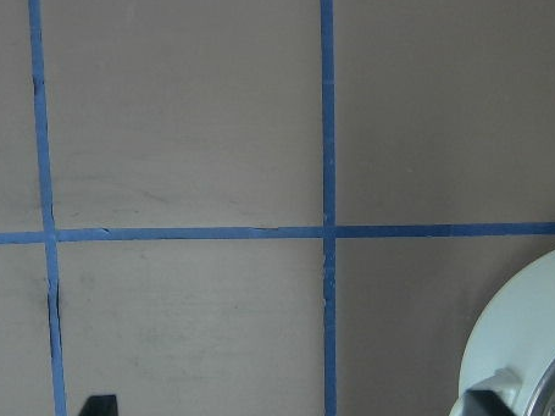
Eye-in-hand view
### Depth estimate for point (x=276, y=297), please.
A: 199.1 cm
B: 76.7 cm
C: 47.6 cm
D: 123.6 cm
C: 47.6 cm

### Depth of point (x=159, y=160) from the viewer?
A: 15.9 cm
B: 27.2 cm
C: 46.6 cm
C: 46.6 cm

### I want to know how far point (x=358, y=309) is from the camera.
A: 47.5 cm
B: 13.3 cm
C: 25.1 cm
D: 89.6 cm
A: 47.5 cm

